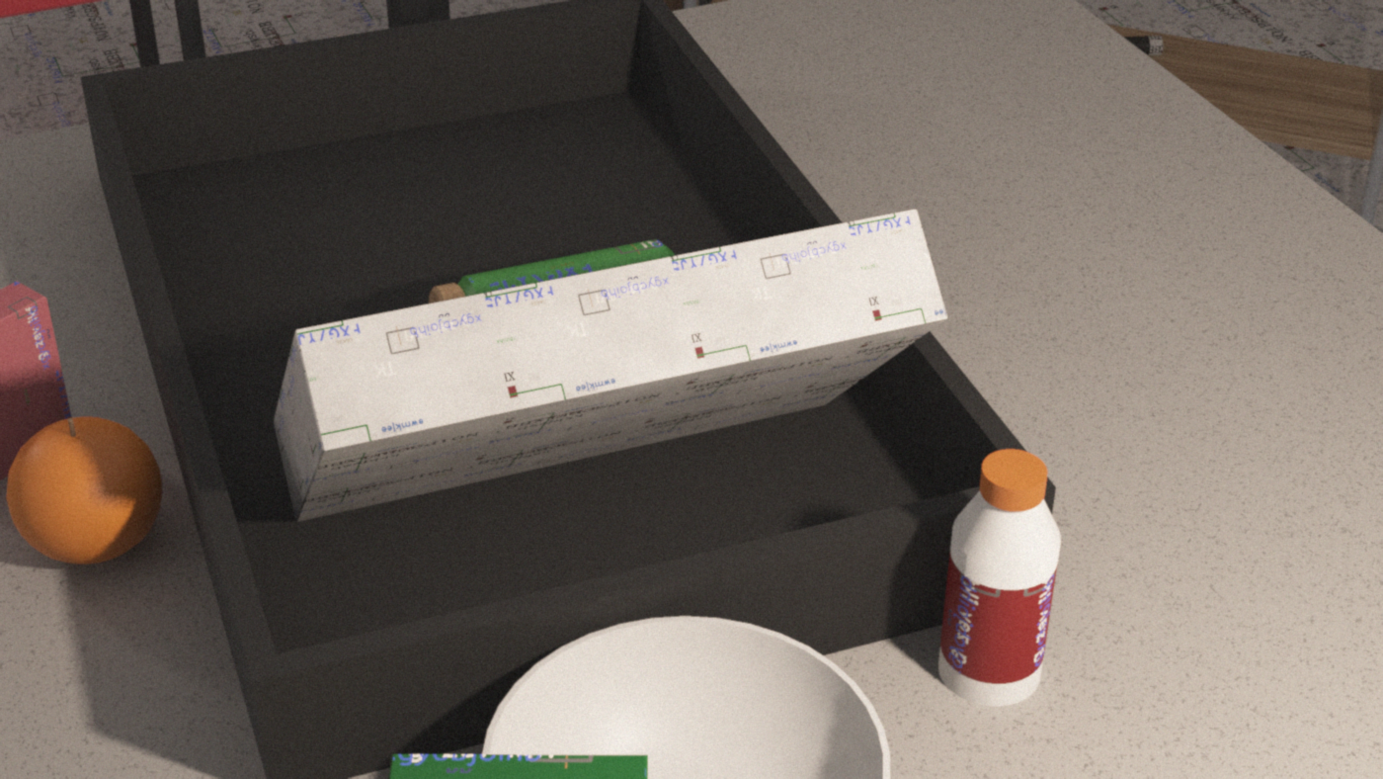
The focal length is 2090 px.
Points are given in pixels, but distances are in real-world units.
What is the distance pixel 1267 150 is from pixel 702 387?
60.4 centimetres

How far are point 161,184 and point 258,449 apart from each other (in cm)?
30.9

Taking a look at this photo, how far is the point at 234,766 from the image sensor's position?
98.2 cm

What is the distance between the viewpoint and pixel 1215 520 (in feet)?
3.715

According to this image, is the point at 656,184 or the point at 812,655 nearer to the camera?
the point at 812,655

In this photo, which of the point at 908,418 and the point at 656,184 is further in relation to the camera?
the point at 656,184

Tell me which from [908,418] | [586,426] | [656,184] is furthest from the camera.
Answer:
[656,184]

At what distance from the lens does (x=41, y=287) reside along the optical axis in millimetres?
1308

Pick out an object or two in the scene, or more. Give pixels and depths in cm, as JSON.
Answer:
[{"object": "box", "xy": [596, 362], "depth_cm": 97.2}]

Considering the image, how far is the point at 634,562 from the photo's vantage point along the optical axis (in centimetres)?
109.7

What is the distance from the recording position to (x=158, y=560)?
1.100 m

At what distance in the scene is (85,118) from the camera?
310.6 centimetres

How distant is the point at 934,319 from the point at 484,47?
0.546 metres

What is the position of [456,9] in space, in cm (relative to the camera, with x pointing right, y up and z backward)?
(-38.3, 62.0, -340.6)

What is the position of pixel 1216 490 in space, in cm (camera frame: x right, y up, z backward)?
(29.0, -5.6, -115.3)

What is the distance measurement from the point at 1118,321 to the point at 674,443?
0.990 ft

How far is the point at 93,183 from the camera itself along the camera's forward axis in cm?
141.0

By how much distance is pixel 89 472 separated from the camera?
1055 millimetres
